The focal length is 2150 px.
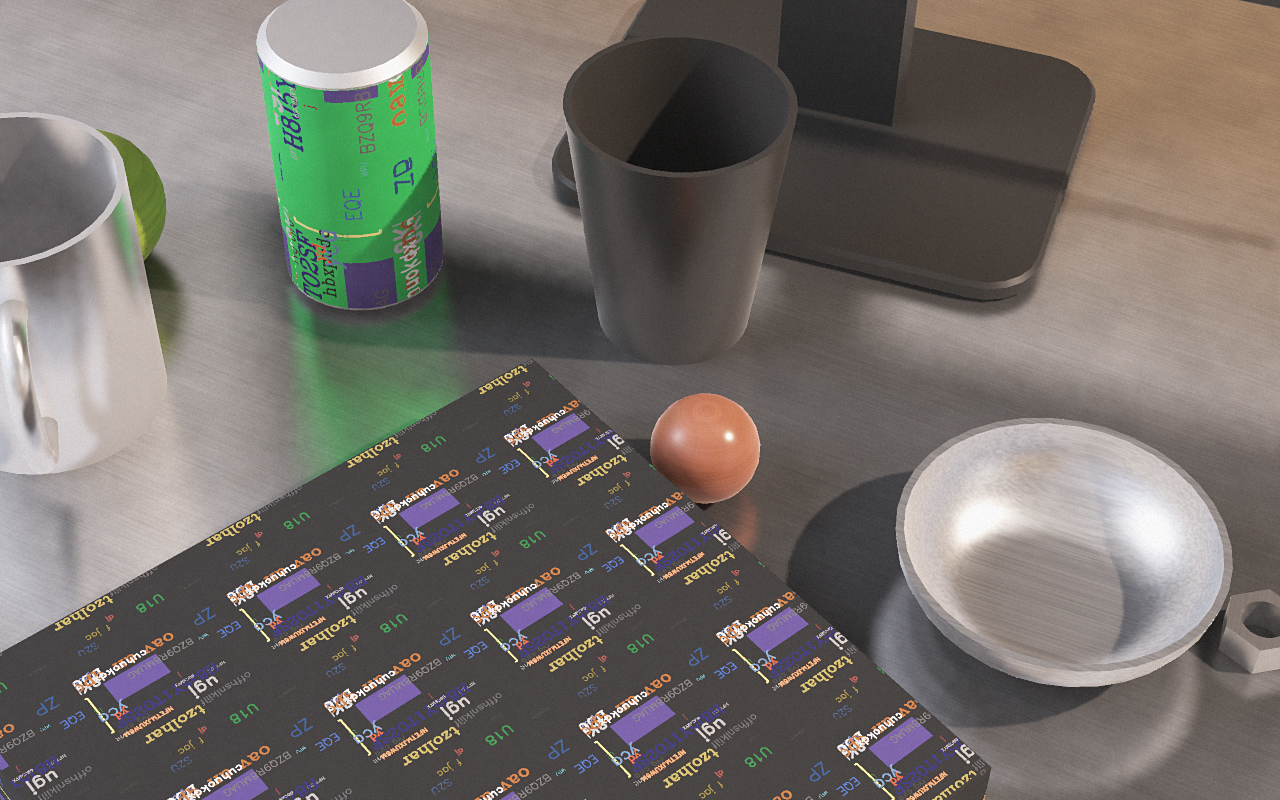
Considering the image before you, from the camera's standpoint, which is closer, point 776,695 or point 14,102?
point 776,695

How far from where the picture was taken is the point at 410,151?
2.766ft

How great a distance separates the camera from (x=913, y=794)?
0.679m

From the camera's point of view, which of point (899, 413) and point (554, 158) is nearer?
point (899, 413)

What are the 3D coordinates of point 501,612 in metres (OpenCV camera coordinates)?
(-0.047, 0.072, 0.728)

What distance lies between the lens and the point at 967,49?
1.010m

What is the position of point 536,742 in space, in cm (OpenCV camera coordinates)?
(-3.3, 11.0, 69.1)

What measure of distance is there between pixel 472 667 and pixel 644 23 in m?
0.413

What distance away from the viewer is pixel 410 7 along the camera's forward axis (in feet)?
2.746

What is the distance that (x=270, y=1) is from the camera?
104.7 cm

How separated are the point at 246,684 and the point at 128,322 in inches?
6.74

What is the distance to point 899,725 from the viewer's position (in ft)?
2.288

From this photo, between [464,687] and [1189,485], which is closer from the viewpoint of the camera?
[464,687]

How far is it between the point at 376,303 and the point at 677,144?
5.52 inches

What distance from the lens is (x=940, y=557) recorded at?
790mm

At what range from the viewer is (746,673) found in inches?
28.00

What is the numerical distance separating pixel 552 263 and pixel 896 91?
0.175 m
